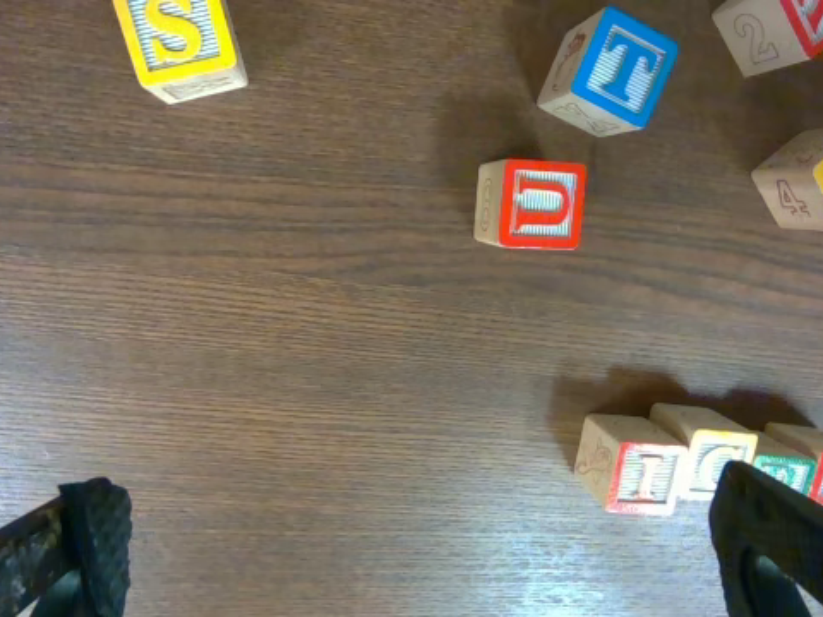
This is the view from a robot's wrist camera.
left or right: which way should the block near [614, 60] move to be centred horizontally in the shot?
left

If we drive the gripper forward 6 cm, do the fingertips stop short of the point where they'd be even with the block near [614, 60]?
yes

